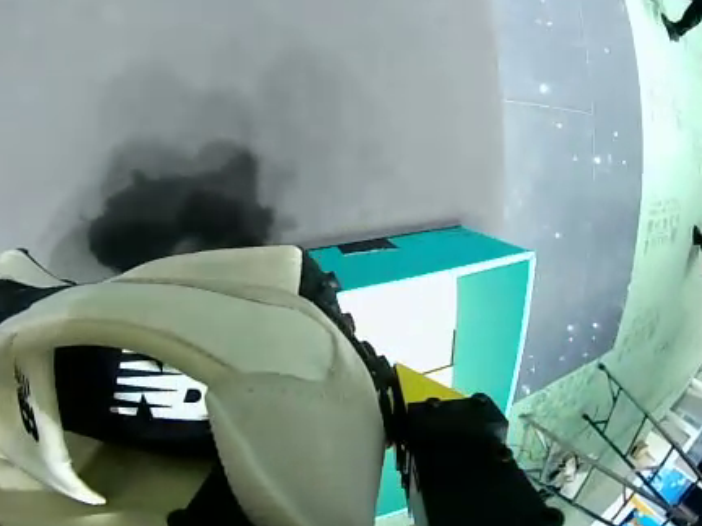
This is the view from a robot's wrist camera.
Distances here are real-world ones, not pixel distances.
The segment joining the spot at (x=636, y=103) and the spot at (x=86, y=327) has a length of 865 mm.
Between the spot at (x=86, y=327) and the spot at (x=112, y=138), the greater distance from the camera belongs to the spot at (x=112, y=138).
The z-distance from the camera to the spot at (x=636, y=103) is 482 mm.
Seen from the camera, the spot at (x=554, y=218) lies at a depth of 491 mm.
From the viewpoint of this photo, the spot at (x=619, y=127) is 485 mm away.
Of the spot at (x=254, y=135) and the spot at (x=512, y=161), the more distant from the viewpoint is the spot at (x=512, y=161).
